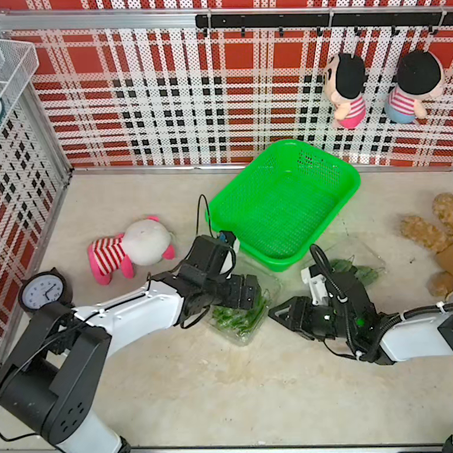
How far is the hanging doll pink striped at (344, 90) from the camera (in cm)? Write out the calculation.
Actual size ≈ 17.1 cm
Edges: (343, 52), (346, 128)
Size in the image = √((346 − 343)² + (128 − 52)²) = 76 px
Focal length ≈ 430 px
Distance from the camera = focal length × actual size / size in the image = 430 × 17.1 / 76 = 96.8 cm
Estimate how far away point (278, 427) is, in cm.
80.9
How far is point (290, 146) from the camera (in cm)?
117.5
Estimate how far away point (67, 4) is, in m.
0.903
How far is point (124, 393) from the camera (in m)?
0.854
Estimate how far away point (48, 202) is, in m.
1.212
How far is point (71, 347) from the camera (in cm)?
50.3
